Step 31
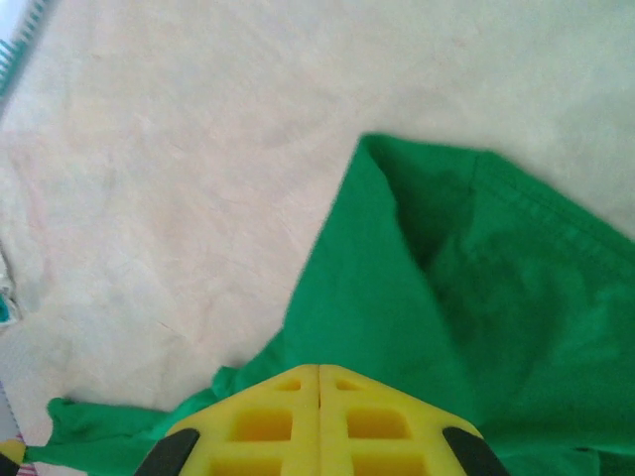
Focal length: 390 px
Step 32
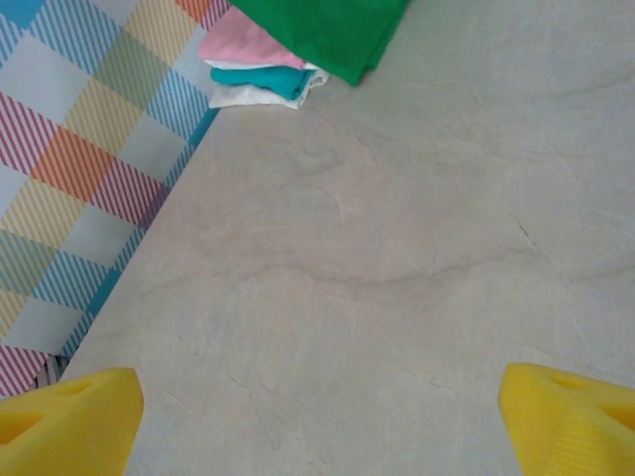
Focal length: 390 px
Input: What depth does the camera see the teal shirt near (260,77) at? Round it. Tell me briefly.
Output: Roughly 20 inches.
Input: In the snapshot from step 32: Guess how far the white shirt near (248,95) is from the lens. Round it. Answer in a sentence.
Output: The depth is 22 inches.
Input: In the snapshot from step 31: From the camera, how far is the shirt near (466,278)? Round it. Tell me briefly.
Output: Looks like 6 inches.
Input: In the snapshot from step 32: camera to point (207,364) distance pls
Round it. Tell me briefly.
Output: Close to 15 inches.
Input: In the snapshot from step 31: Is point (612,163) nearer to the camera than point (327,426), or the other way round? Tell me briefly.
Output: point (327,426)
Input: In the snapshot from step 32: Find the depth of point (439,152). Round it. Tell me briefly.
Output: Maybe 13 inches.
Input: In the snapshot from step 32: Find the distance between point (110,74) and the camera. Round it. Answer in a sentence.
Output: It's 23 inches away.
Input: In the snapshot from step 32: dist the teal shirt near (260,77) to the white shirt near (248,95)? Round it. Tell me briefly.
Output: ~2 inches
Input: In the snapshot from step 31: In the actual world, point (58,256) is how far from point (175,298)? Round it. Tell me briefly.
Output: ~7 inches
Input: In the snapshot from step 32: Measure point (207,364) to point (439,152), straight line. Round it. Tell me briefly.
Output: Around 12 inches, point to point.
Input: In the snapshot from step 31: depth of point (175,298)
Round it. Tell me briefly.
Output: 11 inches.
